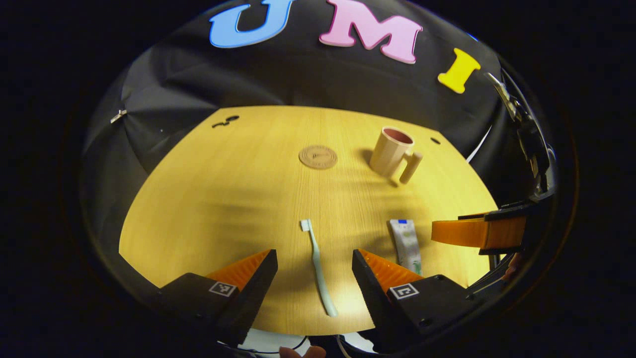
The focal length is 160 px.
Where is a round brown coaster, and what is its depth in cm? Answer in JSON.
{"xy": [318, 157], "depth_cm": 37.6}
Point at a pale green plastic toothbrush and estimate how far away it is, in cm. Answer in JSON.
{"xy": [318, 268], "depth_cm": 19.5}
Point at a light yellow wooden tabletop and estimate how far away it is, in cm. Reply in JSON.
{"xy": [223, 199], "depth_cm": 26.6}
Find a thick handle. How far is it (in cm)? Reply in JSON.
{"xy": [411, 167], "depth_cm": 26.2}
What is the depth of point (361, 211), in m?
0.278
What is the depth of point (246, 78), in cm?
45.2
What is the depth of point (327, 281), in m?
0.184
